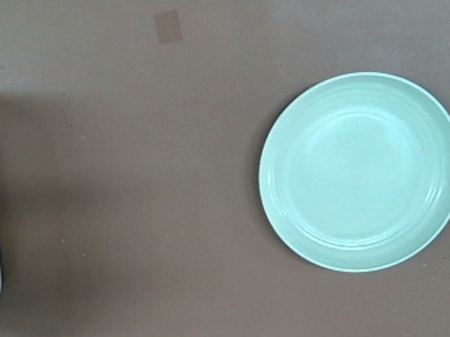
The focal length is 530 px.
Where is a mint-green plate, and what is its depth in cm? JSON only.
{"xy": [362, 156], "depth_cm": 52.9}
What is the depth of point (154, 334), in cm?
59.6
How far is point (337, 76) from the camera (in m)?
0.500
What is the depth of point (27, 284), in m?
0.593
